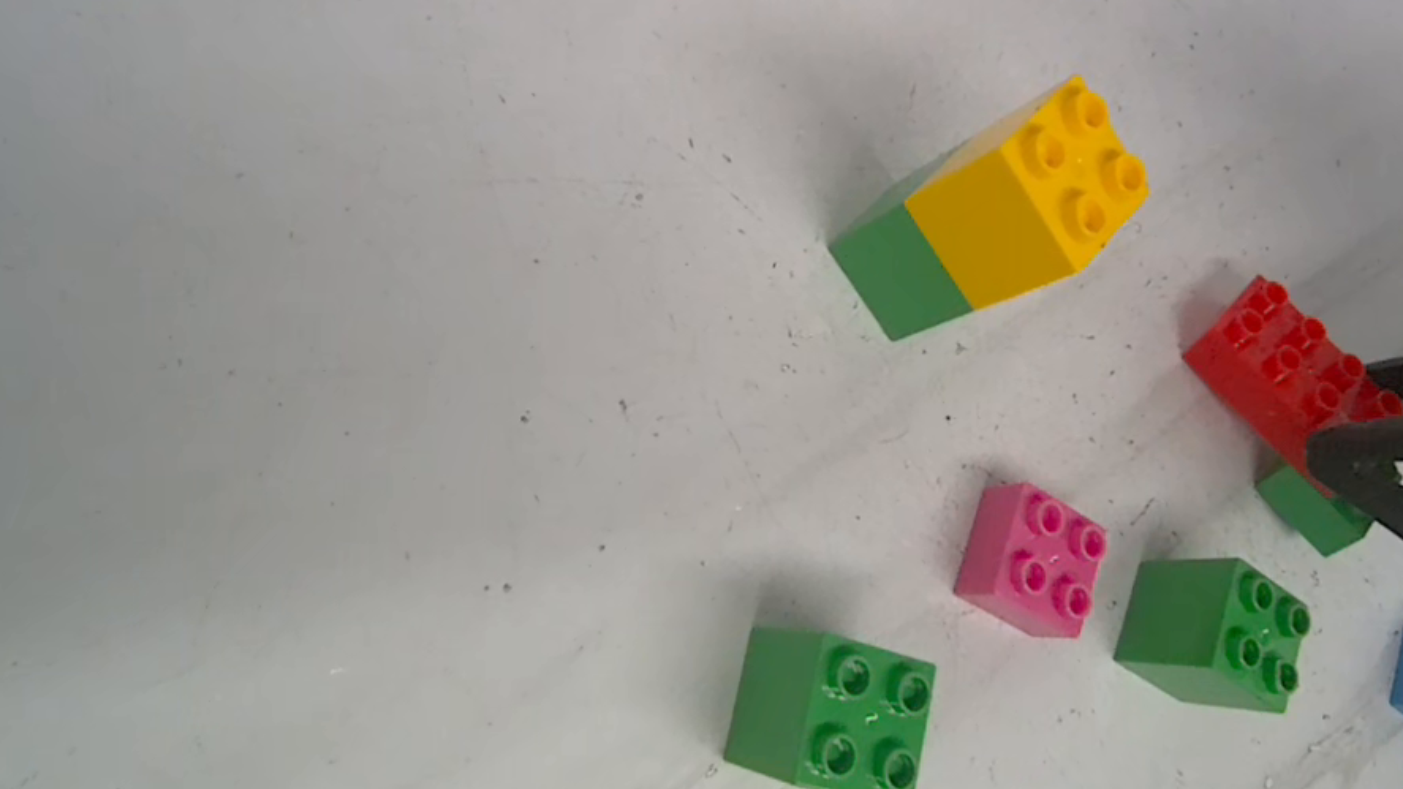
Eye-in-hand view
<question>If the robot kept only the left half of the image, would the yellow cube seen at (1019, 207) still be visible? Answer in JSON.</question>
<answer>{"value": "no"}</answer>
<question>From which side should air be blown at the pink cube seen at (1030, 563) to move it toward the photo's middle, right or left? Answer in JSON.</question>
<answer>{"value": "right"}</answer>
<question>Trimming the image upward from its lower edge, which of the pink cube seen at (1030, 563) or the yellow cube seen at (1019, 207) is the first to be trimmed off? Answer in JSON.</question>
<answer>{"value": "the pink cube"}</answer>
